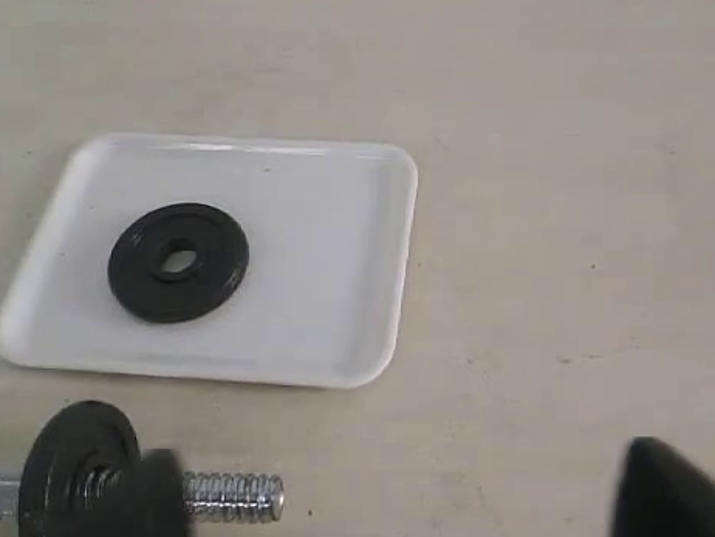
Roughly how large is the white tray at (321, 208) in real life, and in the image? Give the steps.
Real size ≈ 26.0 cm
Edge pixels: (31, 244), (404, 269)
Apparent size = sqrt((404 - 31)^2 + (269 - 244)^2) = 374 px
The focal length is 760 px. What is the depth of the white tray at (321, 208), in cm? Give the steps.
Distance from the camera = focal length * real size / apparent size = 760 * 26.0 / 374 = 52.8 cm
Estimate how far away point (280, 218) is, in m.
0.533
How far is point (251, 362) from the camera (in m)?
0.475
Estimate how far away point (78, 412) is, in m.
0.383
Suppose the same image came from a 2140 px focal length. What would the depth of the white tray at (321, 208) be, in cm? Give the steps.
Distance from the camera = focal length * real size / apparent size = 2140 * 26.0 / 374 = 148.8 cm
